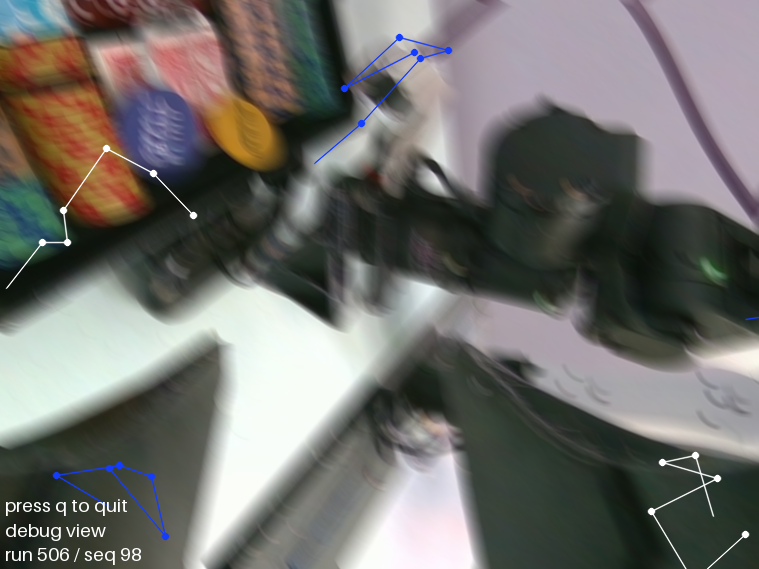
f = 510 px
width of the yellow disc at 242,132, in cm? Around 4.5 cm.
